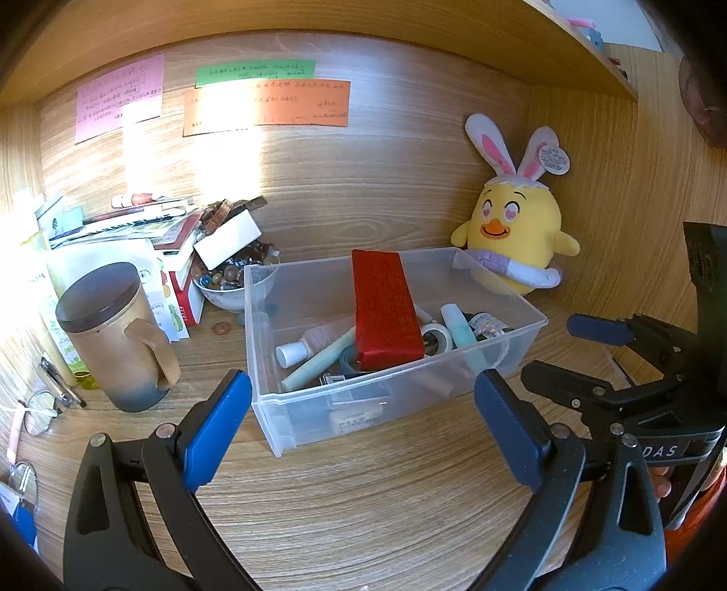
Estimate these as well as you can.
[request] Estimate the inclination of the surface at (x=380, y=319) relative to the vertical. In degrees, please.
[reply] About 75°.
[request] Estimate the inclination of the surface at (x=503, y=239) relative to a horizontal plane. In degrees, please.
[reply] About 65°.
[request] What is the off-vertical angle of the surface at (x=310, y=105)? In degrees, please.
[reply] About 0°.
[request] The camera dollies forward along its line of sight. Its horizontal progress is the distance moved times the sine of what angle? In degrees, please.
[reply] About 56°.
